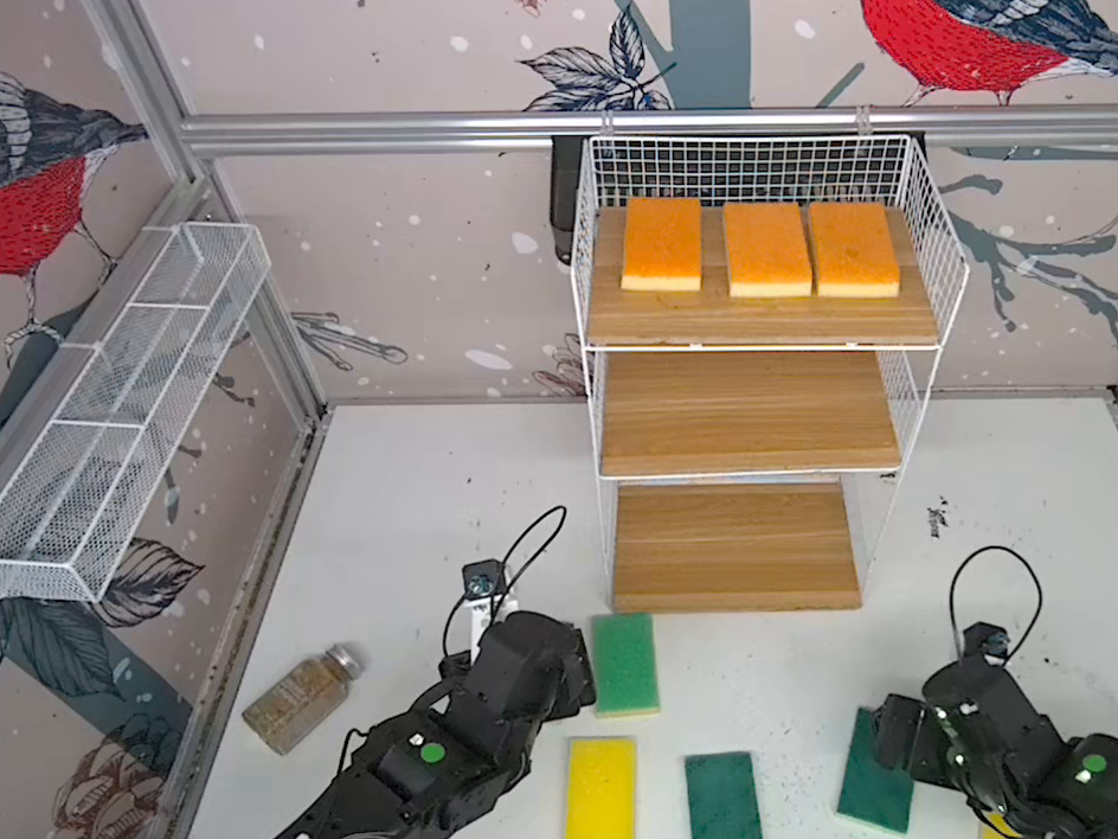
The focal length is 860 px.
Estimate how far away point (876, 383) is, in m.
0.905
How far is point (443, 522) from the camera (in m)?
1.099
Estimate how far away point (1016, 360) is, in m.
1.219
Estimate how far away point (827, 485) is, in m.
1.120
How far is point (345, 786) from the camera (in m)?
0.538
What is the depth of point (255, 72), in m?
0.912
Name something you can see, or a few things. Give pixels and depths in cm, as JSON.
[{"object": "orange sponge", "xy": [854, 254], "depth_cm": 74.7}, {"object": "bottom wooden shelf board", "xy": [679, 549], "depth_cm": 106.0}]
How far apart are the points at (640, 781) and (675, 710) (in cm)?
8.4
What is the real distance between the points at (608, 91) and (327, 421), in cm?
62.4
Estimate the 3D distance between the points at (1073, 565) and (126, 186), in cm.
114.2
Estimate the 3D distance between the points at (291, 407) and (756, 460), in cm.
75.2
